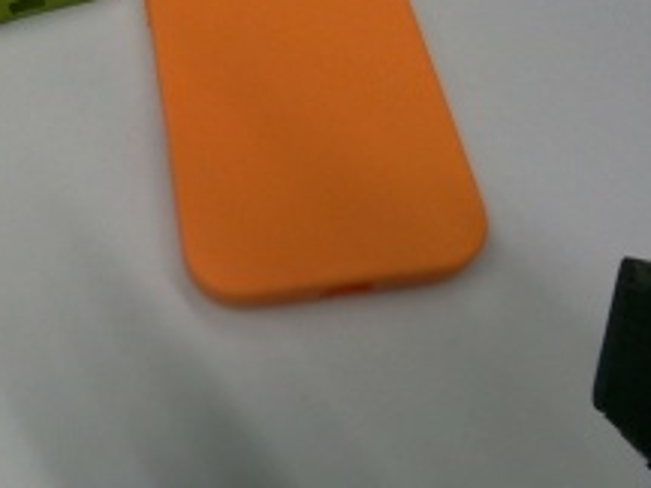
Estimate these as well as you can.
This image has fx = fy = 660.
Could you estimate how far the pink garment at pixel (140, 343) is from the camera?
Can't see any pink garment
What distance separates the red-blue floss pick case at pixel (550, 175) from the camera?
Not in view
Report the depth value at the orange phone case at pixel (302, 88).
17.5 cm
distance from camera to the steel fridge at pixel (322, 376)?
Steel fridge not visible
